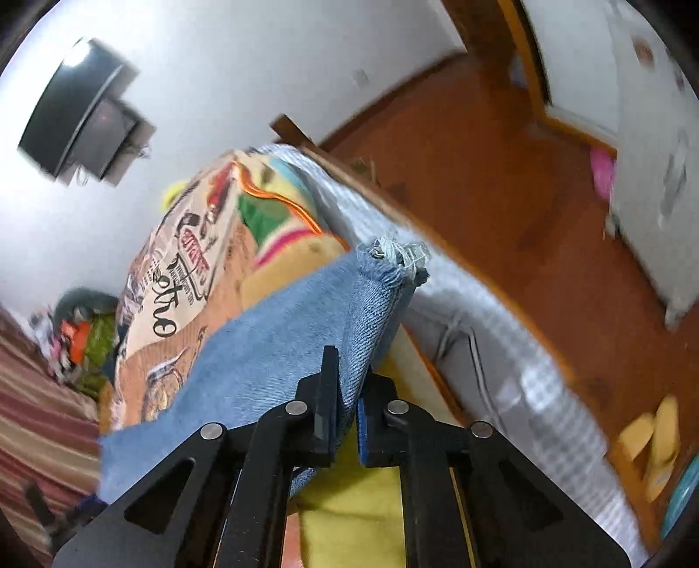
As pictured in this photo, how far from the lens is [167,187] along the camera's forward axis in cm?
124.2

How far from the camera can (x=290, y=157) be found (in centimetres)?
62.2

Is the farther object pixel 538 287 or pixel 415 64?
pixel 415 64

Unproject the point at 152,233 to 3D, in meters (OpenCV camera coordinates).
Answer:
(-0.620, -0.186, 0.718)

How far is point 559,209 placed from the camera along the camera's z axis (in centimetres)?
59.6

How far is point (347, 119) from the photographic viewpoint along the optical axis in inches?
56.80

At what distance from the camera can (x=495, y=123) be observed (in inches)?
34.15

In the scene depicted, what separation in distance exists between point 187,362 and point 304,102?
150.9 centimetres

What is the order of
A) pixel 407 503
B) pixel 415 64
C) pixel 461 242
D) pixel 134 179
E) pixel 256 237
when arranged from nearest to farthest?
pixel 407 503
pixel 256 237
pixel 461 242
pixel 134 179
pixel 415 64

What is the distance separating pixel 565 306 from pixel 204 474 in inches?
29.68

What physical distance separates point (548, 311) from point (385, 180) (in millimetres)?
824

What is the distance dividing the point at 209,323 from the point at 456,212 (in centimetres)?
79.5

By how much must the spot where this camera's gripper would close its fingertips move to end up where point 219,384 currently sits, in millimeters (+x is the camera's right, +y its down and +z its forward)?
(-84, 28, 35)

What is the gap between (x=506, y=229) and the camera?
68.4 centimetres

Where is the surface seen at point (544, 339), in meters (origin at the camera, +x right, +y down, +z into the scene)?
(0.227, 0.055, 0.236)

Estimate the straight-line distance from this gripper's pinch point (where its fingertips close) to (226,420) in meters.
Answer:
0.09

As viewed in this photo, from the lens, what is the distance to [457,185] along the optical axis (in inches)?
33.55

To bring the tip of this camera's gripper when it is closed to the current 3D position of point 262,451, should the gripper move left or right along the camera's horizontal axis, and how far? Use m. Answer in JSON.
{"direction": "left", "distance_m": 0.021}

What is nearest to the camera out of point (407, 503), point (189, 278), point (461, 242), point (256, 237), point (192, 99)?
point (407, 503)

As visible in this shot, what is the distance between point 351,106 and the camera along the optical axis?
1394 millimetres

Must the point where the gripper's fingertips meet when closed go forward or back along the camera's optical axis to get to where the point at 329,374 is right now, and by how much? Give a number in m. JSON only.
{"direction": "back", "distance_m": 0.034}

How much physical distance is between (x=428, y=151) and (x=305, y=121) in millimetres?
788

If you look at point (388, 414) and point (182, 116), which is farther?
point (182, 116)

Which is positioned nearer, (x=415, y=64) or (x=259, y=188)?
(x=259, y=188)

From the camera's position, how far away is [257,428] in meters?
0.07

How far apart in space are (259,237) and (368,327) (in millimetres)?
268

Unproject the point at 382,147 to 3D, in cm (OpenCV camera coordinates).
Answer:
(20.3, -70.7, 119.9)
